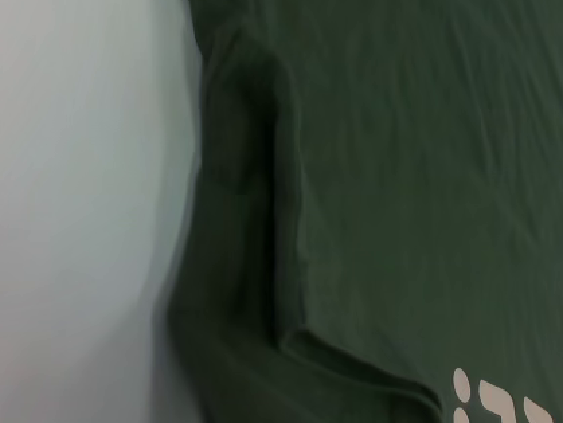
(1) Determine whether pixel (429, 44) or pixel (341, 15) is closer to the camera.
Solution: pixel (341, 15)
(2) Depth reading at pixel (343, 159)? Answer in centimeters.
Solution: 30.3 cm
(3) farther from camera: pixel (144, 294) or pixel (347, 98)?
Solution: pixel (347, 98)
